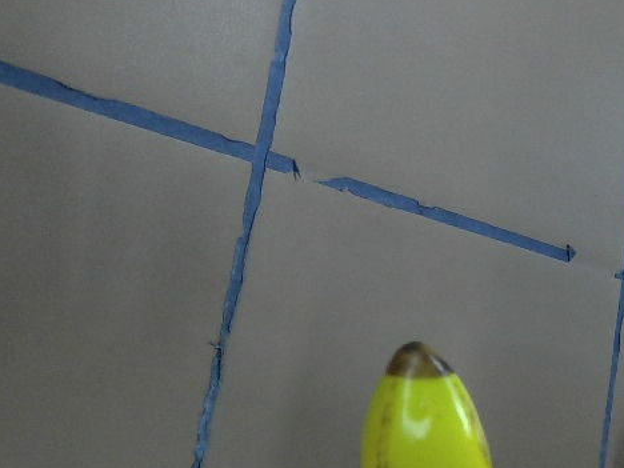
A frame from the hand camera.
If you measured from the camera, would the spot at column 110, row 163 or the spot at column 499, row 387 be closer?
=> The spot at column 110, row 163
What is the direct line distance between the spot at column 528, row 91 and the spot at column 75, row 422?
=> 39.8 centimetres
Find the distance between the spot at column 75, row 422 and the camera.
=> 30.4 centimetres
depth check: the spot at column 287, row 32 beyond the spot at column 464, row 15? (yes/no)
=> No
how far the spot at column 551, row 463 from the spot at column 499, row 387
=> 9.8 centimetres
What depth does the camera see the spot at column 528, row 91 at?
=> 48.9 centimetres
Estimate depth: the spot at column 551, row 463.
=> 50.6 centimetres
